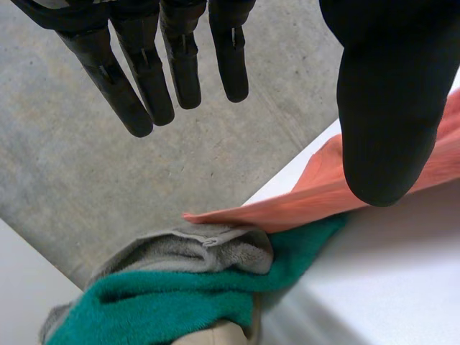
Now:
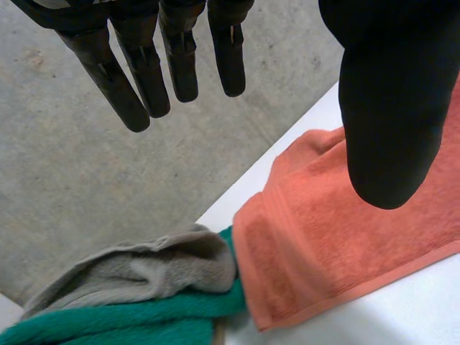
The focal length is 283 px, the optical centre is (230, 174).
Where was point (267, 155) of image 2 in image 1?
[296, 160]
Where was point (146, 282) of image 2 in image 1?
[200, 258]
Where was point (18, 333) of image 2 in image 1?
[109, 284]
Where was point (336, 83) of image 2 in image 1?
hidden
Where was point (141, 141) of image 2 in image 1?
[182, 141]
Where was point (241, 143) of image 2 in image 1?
[272, 147]
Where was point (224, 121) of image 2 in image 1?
[258, 126]
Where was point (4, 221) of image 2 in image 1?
[63, 207]
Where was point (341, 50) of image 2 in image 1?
hidden
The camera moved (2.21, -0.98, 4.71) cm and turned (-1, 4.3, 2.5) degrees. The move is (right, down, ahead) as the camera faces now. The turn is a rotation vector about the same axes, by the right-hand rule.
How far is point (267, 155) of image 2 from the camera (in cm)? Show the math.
In image 1: (296, 160)
Lens distortion: small
Without the rotation = (296, 160) rotated by (1, -4.3, -2.5) degrees = (273, 153)
Shift in x = 273 - 267 = 6 px, too small to triangulate
Depth by eye ≈ 62.5 cm
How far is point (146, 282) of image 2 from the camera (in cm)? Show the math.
In image 1: (200, 258)
Lens distortion: small
Without the rotation = (200, 258) rotated by (1, -4.3, -2.5) degrees = (182, 255)
Shift in x = 182 - 146 = 36 px
Pixels from centre = 182 - 230 = -48 px
Depth = (focal length · move right - pixels from centre · move ahead) / shift = (283 · 2.21 - (-48) · 4.71) / 36 = (625.43 - (-226.08)) / 36 = 851.51 / 36 = 23.7 cm
